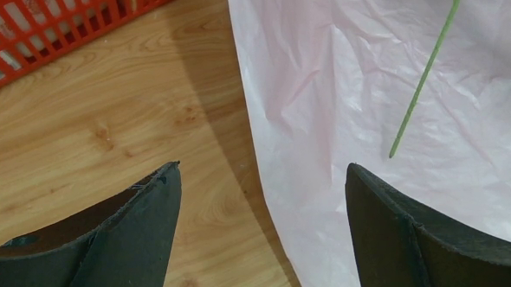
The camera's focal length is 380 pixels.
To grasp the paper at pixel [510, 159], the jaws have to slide right.
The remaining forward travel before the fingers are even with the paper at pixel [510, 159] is 161 mm.
